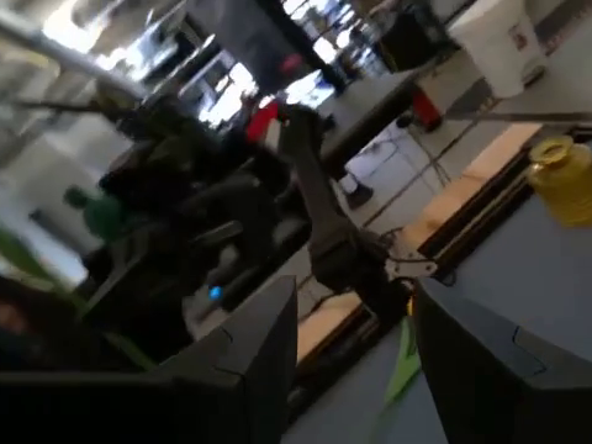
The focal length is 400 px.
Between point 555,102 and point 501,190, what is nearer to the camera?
point 501,190

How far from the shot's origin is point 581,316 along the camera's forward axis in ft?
1.228

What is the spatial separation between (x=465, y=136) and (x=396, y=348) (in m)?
2.436

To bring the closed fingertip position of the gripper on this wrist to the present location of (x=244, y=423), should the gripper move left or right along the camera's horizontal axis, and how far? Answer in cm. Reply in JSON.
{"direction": "left", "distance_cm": 2.5}

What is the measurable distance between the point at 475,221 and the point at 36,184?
5234 mm

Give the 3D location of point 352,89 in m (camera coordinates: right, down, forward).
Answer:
(0.174, -0.407, 1.222)

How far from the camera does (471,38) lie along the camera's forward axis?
8.133 ft

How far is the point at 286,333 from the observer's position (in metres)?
0.089

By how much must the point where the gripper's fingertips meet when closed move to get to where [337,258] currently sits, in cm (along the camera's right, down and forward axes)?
(3.7, 2.8, 40.7)

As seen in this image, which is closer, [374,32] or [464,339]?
[464,339]

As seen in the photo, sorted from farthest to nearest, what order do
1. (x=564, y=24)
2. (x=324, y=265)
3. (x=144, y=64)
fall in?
(x=144, y=64) > (x=564, y=24) > (x=324, y=265)

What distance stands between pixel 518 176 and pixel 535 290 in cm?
21.5

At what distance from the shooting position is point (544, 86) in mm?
2444

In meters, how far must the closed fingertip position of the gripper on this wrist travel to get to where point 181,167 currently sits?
0.280

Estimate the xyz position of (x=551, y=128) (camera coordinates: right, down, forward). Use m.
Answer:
(0.397, -0.144, 0.594)

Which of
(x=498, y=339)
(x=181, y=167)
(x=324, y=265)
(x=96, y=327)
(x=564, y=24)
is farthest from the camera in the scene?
(x=564, y=24)

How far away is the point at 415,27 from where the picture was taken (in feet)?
13.852

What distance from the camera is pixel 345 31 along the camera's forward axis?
4.368 metres

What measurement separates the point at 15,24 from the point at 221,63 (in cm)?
213.7

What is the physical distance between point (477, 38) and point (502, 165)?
7.415 ft

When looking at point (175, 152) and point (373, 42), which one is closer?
point (175, 152)

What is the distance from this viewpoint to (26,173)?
183.27 inches

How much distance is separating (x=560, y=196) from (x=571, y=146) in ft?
0.189

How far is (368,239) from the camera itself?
1.786ft

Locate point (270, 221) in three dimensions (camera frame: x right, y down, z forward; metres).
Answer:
(-0.018, 0.000, 0.299)

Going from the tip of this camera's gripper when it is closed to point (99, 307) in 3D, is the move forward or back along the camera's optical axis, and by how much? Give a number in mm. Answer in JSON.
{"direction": "forward", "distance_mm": 164}

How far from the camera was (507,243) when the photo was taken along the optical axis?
51.2 centimetres
